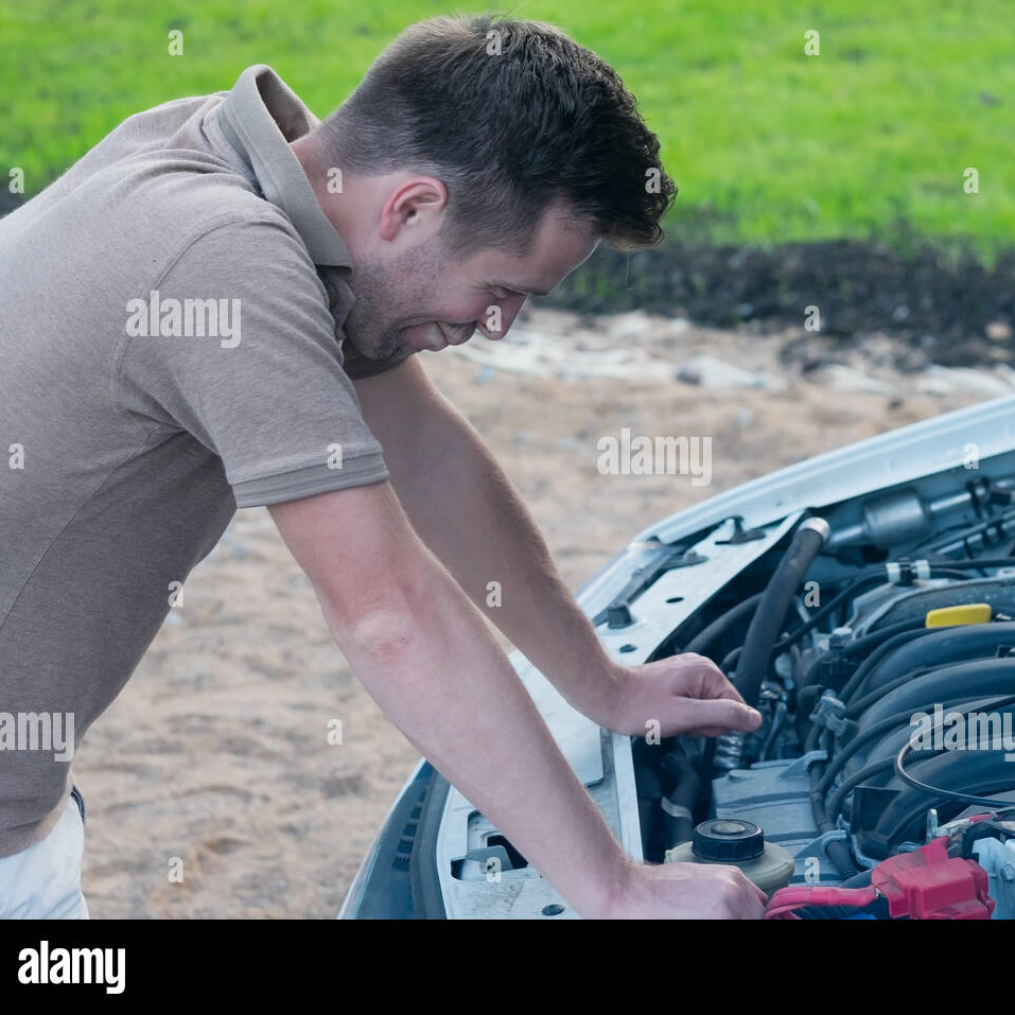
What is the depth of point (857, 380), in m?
6.438
